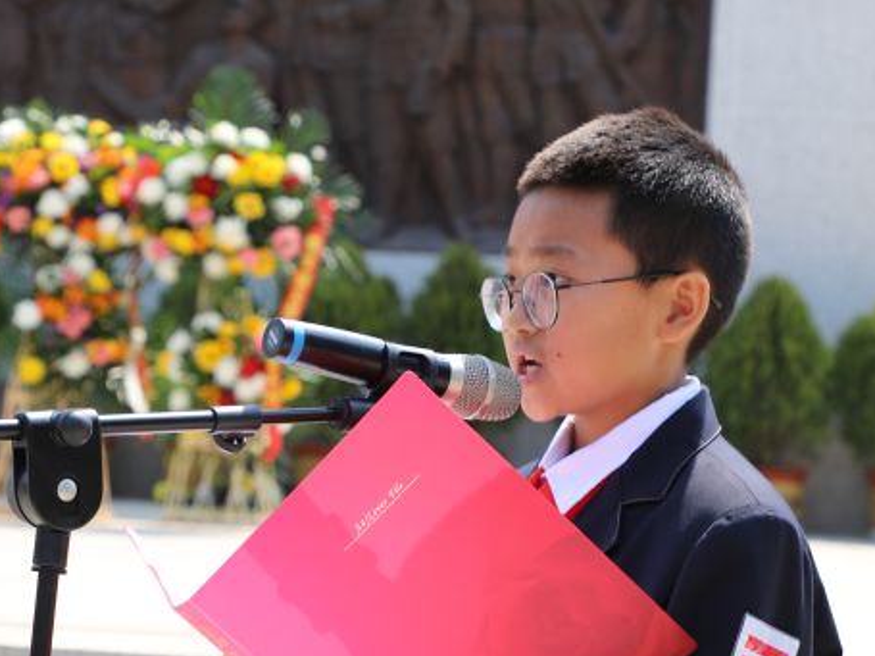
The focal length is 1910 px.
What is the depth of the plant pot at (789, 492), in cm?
993.8
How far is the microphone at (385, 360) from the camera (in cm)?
196.3
